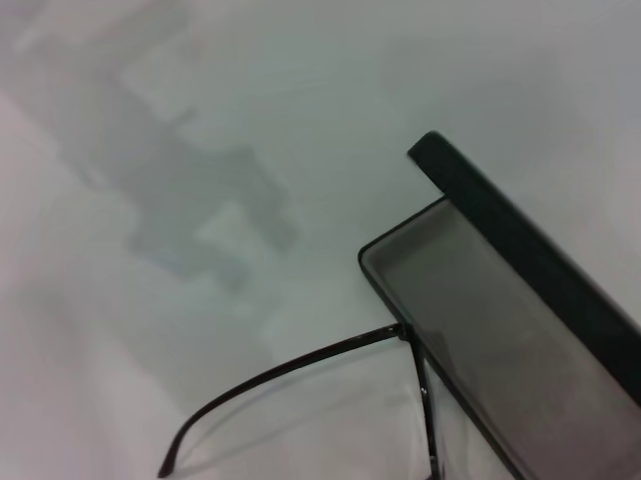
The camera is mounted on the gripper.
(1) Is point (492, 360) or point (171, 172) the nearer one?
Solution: point (492, 360)
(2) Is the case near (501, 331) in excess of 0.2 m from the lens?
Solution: yep
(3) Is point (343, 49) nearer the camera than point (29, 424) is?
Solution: nope
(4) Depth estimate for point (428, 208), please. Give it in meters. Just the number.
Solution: 0.301
